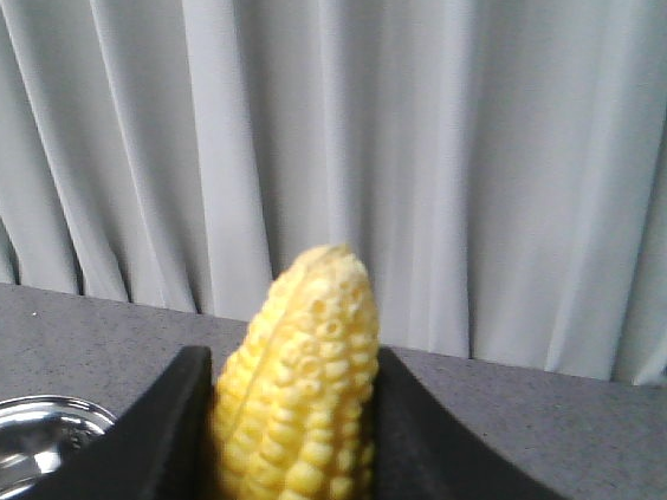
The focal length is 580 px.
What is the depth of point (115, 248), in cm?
87.3
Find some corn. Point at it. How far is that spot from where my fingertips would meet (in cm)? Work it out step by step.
Where the fingertips would meet: pixel (291, 390), depth ≈ 12.0 cm
Corn: pixel (290, 445), depth ≈ 9.3 cm
Forward = object depth - fingertip depth = 9.3 - 12.0 = -2.7 cm
Right of the fingertips ≈ 0.0 cm
Down from the fingertips ≈ 0.2 cm
Straight-line distance = √(forward² + right² + down²) = √((-2.7)² + 0.0² + 0.2²) = 2.7 cm
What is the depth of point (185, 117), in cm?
72.3
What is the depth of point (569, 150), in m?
0.581
